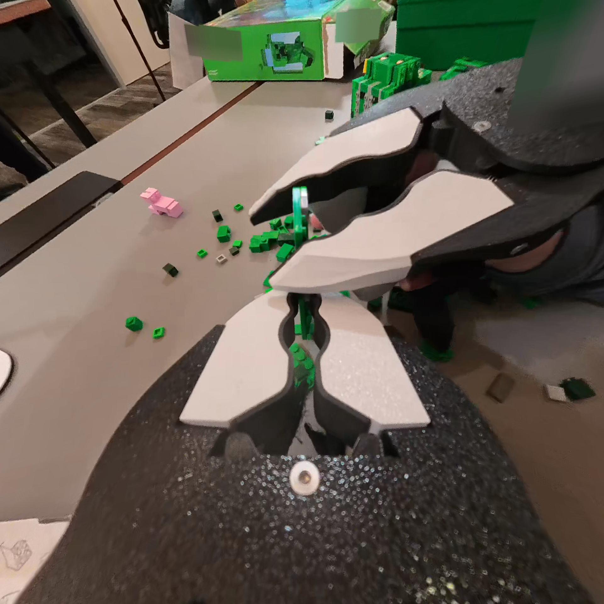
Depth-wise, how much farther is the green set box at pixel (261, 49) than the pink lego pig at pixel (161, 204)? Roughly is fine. approximately 16 centimeters
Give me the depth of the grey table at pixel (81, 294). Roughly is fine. approximately 25 centimeters
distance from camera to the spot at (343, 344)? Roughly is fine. approximately 9 centimeters
